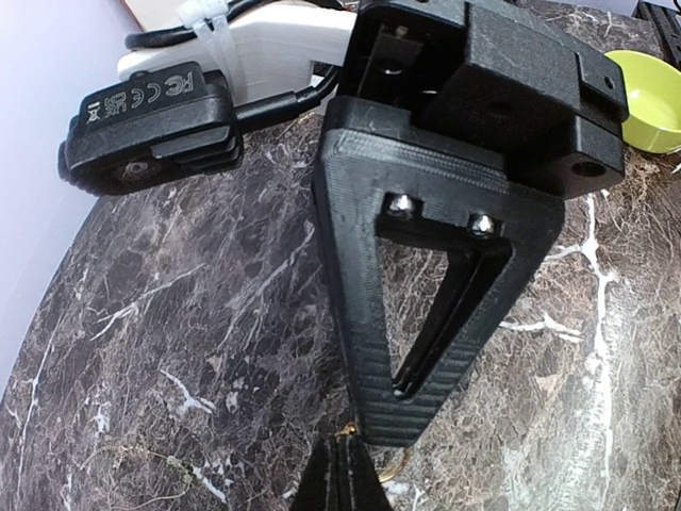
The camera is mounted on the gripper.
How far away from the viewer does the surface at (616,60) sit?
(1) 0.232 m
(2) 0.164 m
(1)
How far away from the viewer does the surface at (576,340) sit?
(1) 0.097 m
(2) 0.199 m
(2)
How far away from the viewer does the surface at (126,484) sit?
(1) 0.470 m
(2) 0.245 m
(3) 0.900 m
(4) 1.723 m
(2)
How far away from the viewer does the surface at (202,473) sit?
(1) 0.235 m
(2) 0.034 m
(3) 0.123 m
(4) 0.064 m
(1)
